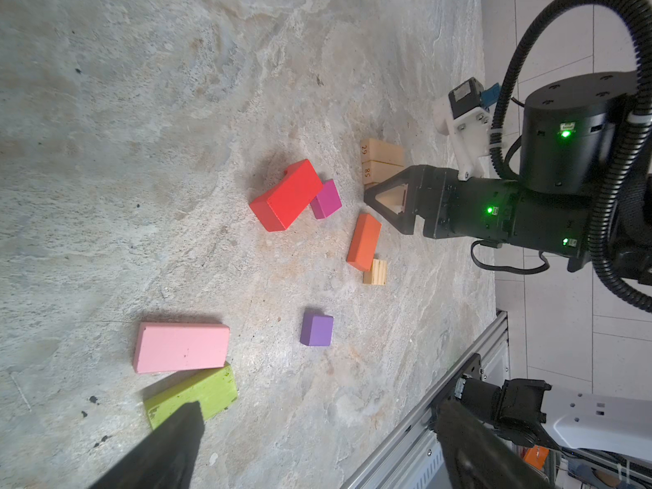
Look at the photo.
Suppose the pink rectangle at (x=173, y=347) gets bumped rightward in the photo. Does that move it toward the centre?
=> yes
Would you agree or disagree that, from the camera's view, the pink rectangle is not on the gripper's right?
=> agree
